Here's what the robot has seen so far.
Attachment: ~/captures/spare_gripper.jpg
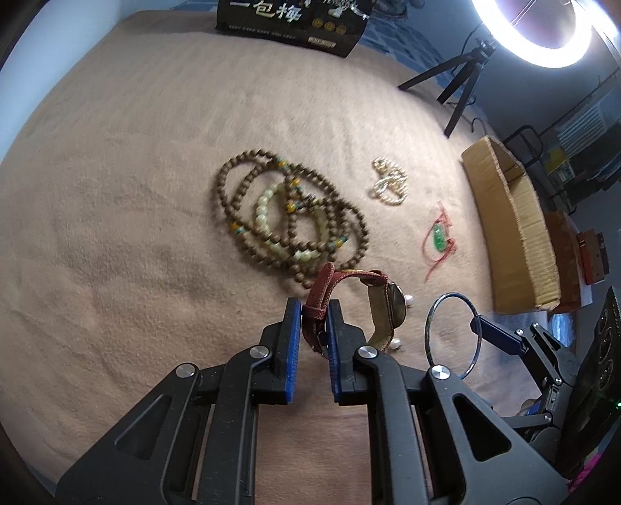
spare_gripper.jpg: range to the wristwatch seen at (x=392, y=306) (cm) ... 13
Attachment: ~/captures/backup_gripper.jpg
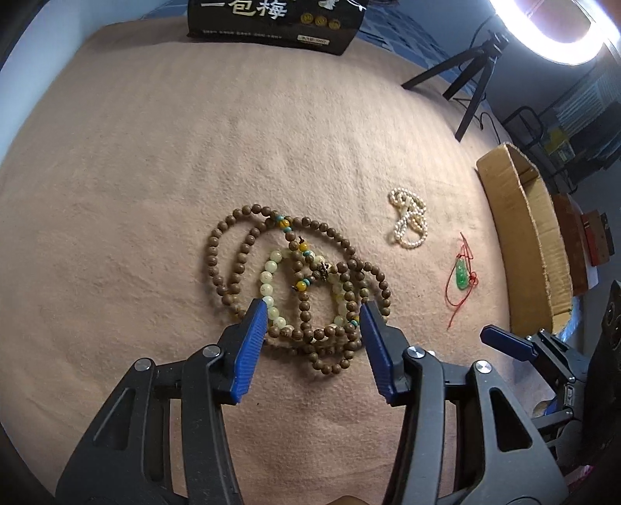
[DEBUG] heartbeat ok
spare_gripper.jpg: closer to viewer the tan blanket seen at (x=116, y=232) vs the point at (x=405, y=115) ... tan blanket seen at (x=116, y=232)
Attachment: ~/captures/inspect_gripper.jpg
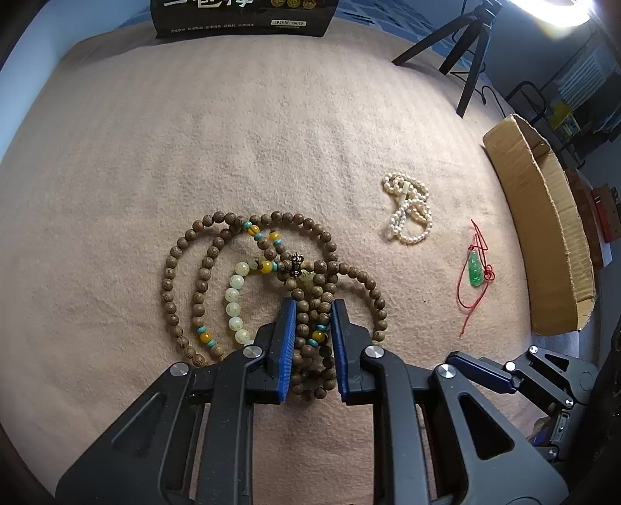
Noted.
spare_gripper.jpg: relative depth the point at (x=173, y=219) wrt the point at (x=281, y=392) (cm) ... 9
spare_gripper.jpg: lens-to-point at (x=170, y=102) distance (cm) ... 18
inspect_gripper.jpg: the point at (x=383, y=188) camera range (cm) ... 17
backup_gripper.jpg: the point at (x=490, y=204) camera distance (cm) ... 25
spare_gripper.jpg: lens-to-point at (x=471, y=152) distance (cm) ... 29
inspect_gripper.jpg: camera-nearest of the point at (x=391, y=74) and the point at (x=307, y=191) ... point at (x=307, y=191)
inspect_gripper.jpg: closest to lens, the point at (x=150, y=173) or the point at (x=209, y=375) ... point at (x=209, y=375)
